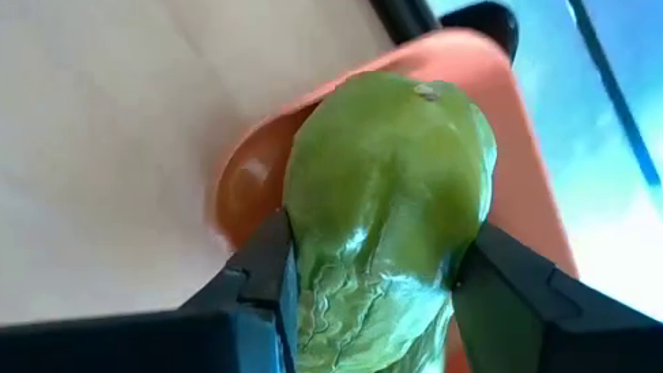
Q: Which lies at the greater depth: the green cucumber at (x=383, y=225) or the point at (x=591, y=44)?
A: The point at (x=591, y=44).
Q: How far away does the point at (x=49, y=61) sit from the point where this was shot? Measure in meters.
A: Approx. 0.179 m.
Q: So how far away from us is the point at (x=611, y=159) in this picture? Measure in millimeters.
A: Approx. 1669 mm.
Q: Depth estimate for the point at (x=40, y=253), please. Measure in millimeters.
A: Approx. 184 mm.
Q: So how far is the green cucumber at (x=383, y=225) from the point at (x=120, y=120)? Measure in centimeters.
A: Approx. 15.3 cm.
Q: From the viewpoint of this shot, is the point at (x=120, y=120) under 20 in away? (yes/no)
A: Yes.
